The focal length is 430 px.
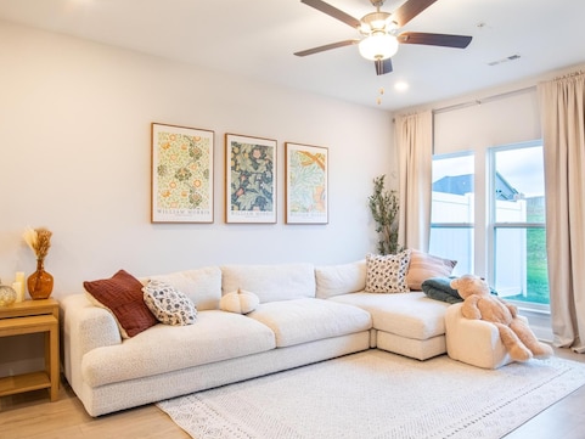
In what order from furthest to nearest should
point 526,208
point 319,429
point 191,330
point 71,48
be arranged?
point 526,208 > point 71,48 > point 191,330 > point 319,429

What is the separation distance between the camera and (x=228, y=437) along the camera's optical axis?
2.38 metres

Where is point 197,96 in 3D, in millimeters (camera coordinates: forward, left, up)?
(4238, 889, 1165)

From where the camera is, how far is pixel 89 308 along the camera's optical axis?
2.98 metres

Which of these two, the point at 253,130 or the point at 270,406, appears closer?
the point at 270,406

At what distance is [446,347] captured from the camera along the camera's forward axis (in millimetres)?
3682

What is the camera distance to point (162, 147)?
4019mm

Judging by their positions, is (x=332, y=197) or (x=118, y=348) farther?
(x=332, y=197)

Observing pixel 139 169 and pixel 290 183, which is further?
pixel 290 183

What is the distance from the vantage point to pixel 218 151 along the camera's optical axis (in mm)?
4340

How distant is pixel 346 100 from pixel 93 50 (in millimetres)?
2762

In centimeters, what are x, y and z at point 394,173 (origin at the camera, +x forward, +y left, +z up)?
(579, -139, 62)

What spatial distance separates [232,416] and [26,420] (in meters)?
1.23

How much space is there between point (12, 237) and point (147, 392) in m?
1.63

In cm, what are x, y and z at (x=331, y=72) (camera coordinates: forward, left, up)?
(431, -39, 145)

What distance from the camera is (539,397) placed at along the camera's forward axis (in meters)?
2.78

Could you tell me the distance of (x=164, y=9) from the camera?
3.14 meters

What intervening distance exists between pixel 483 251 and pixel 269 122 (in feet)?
9.14

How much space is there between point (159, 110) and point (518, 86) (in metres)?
3.63

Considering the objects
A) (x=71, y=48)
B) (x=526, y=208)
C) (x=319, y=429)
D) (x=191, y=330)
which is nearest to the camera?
(x=319, y=429)

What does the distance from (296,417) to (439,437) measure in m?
0.84

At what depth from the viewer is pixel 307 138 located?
16.3 ft

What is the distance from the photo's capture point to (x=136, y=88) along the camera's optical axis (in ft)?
12.9
